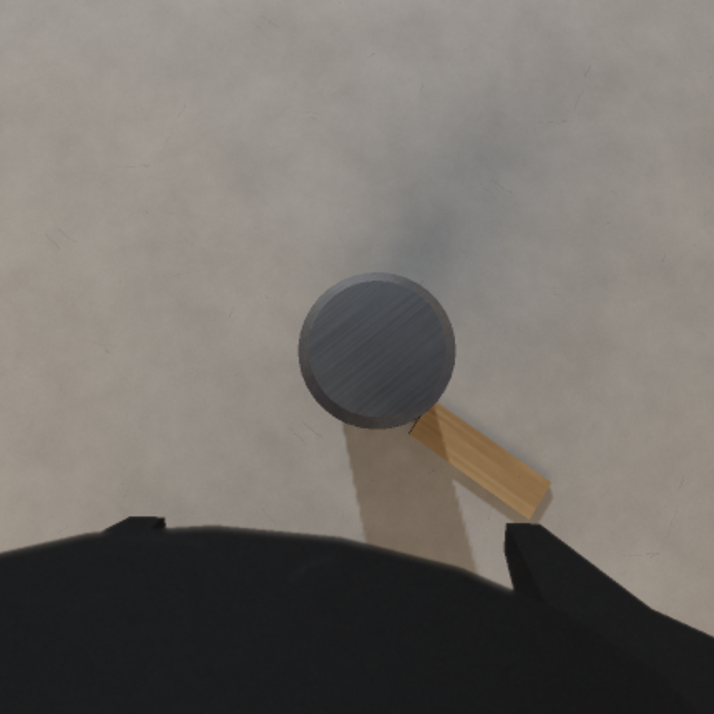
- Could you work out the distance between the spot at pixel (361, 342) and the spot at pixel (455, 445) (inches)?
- 5.6 inches
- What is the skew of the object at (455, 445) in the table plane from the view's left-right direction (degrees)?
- 36 deg
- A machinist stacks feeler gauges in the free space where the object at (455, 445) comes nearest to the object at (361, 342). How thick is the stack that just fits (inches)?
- 0.3 inches
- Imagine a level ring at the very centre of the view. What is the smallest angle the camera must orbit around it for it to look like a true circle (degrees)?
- 6 deg
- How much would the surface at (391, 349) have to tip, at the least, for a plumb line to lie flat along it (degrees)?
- 90 deg
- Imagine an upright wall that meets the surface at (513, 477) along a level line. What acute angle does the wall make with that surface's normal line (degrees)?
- 0 deg
